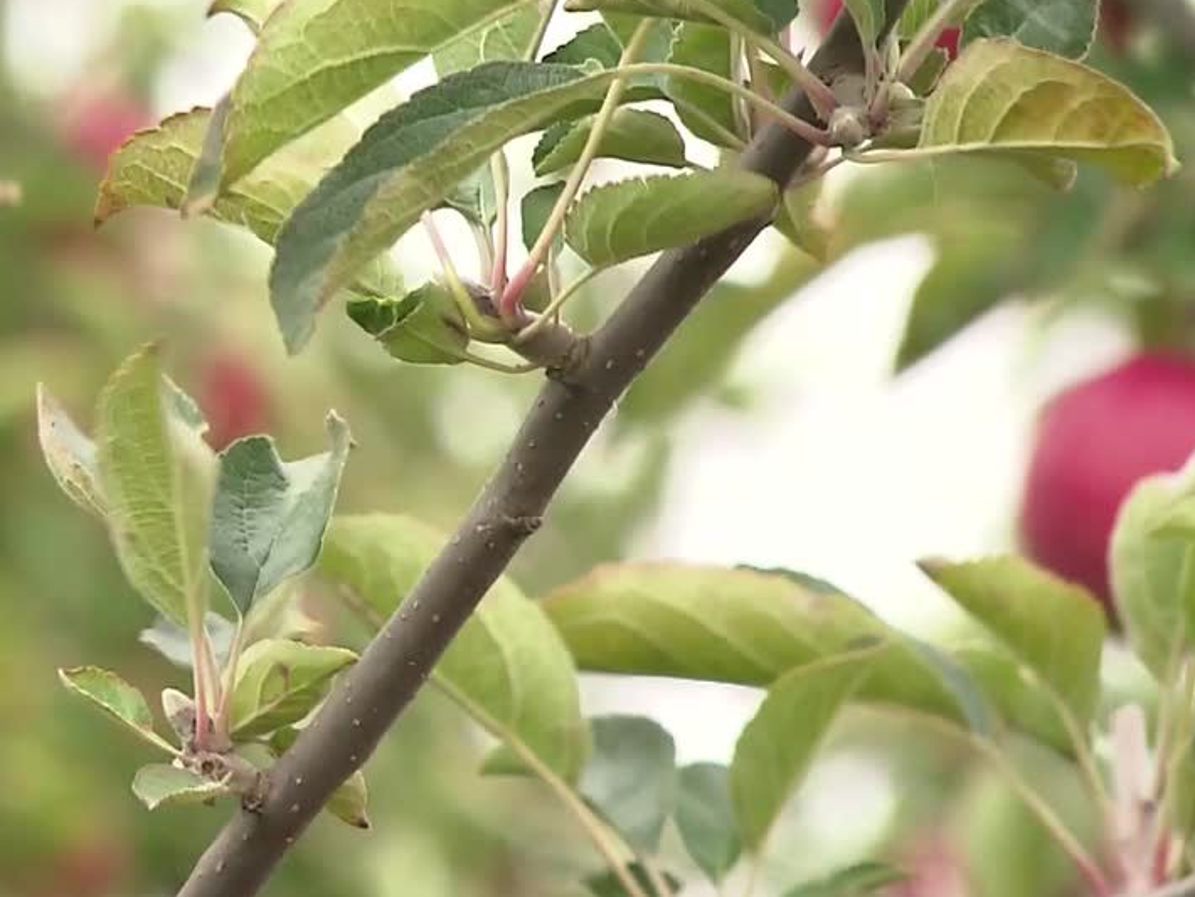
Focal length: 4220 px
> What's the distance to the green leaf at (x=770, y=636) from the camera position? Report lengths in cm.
65.0 centimeters
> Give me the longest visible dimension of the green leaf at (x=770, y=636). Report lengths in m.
0.078 meters
